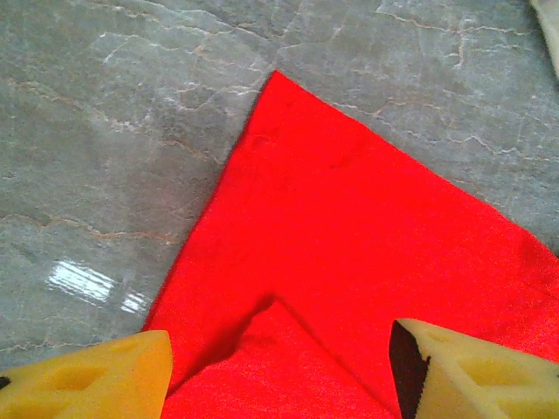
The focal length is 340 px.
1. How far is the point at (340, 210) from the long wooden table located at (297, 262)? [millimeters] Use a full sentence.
There isn't a long wooden table in this view.
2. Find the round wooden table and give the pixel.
I don't see any round wooden table in this image.
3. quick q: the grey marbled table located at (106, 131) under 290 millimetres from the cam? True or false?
true
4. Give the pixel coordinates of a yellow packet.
I can't answer that: there isn't a yellow packet in the photo.
